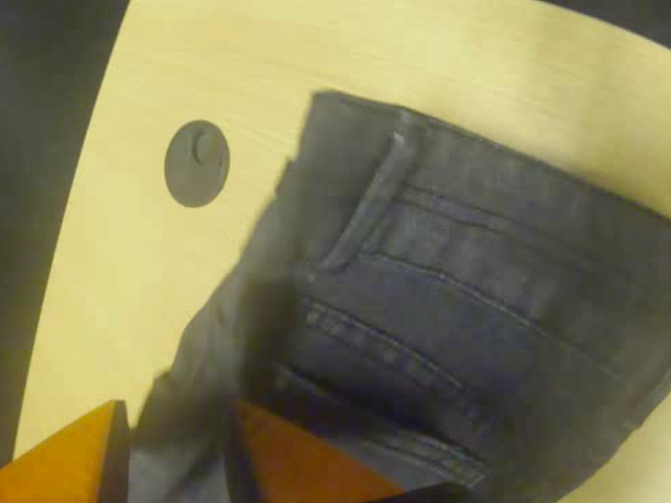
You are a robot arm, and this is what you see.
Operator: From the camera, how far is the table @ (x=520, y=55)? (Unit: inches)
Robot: 7.1 in
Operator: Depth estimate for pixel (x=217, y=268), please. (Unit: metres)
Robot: 0.281 m
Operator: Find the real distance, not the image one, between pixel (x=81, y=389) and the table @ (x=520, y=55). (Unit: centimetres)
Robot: 49.2 cm
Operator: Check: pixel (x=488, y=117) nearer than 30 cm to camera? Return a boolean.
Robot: true
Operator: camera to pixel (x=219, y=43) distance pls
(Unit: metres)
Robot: 0.272 m
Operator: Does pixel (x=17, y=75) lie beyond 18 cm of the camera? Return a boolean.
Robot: true
